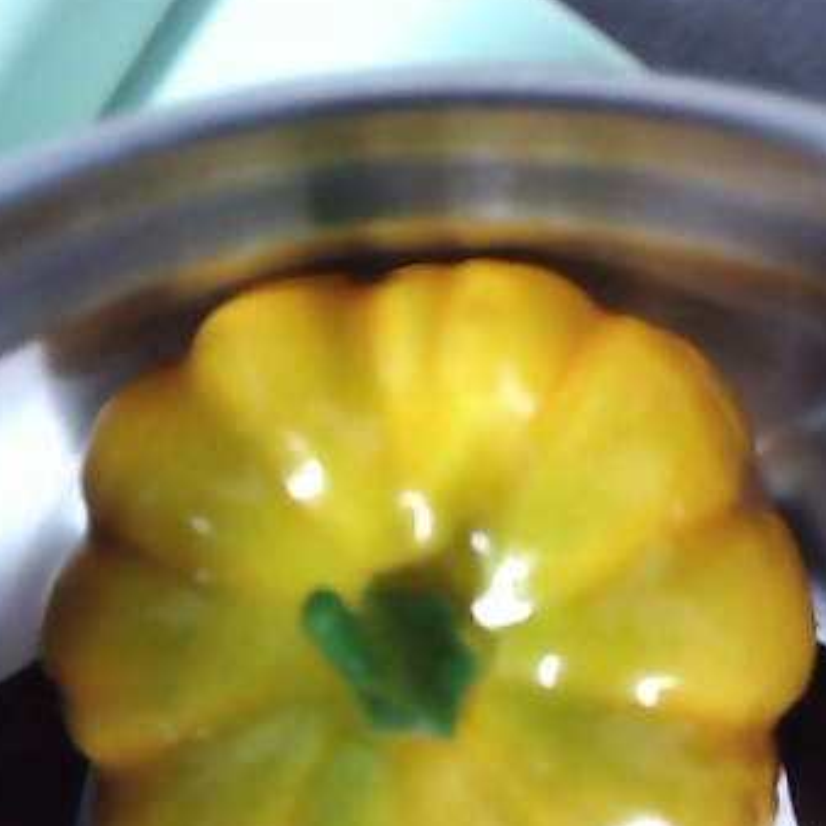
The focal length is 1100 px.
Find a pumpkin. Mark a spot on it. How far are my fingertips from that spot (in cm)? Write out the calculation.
Where the fingertips would meet: pixel (440, 672), depth ≈ 12.3 cm
Pumpkin: pixel (425, 634), depth ≈ 8.7 cm
Forward = object depth − fingertip depth = 8.7 − 12.3 = -3.6 cm
Right of the fingertips ≈ -0.1 cm
Down from the fingertips ≈ -1.2 cm
Distance = √(forward² + right² + down²) = √((-3.6)² + (-0.1)² + (-1.2)²) = 3.8 cm
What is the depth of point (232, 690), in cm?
9.2
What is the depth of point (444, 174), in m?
0.096
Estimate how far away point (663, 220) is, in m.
0.104
